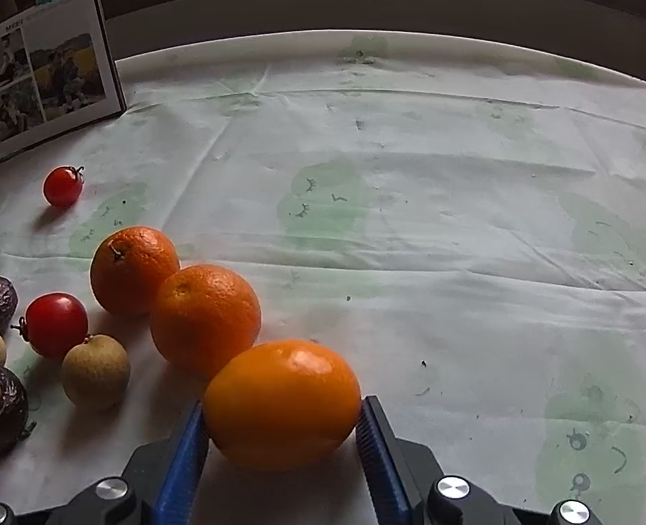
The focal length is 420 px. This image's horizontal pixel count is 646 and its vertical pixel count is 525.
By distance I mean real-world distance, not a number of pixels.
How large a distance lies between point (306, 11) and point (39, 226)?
55.7 cm

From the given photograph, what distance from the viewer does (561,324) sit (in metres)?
0.15

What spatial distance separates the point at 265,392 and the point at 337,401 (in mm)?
19

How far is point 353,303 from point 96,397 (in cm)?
10.3

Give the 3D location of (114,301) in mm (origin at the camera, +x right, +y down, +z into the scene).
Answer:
(-84, 14, 154)

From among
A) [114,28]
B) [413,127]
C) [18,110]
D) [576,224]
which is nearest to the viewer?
[576,224]

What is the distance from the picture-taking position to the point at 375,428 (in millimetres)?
102

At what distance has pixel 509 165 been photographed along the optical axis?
224 millimetres

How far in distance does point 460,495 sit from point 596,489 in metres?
0.07

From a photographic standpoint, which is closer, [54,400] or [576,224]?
[54,400]

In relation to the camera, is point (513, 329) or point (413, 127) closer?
point (513, 329)

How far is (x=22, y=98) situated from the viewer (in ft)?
1.02

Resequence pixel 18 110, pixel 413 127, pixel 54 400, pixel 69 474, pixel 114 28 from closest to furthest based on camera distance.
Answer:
1. pixel 69 474
2. pixel 54 400
3. pixel 413 127
4. pixel 18 110
5. pixel 114 28

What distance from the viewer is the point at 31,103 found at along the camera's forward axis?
31.5 centimetres

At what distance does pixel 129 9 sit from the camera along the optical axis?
24.37 inches

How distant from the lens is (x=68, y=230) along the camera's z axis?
21.9 centimetres

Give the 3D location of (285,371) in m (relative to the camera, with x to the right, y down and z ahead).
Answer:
(-0.009, 0.028, 0.105)

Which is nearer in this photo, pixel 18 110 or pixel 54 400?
pixel 54 400

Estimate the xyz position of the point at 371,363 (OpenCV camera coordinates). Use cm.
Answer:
(1.7, 3.5, 14.2)

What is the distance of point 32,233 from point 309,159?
0.603ft

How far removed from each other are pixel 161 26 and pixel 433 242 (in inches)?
27.63

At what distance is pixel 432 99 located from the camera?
0.29 metres

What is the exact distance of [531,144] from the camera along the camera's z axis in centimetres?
24.0
